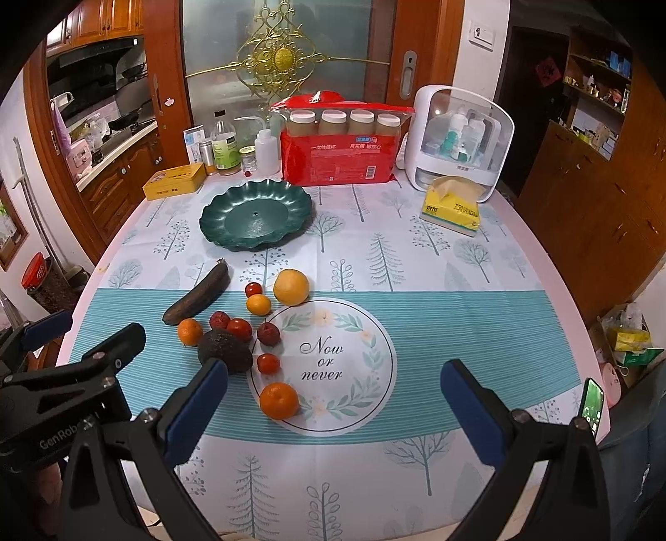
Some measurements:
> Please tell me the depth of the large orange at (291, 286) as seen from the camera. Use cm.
34.5 centimeters.
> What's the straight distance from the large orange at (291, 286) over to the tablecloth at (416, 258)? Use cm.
24.1 centimeters.
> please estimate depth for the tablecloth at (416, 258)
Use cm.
45.1 centimeters.
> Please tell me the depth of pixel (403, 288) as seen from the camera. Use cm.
40.6 centimeters.
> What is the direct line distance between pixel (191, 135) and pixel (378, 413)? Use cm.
82.8 centimeters.
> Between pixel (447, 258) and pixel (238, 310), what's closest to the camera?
Pixel (238, 310).
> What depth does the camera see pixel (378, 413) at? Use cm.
28.3 centimeters.
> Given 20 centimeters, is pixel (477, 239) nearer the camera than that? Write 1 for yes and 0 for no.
0
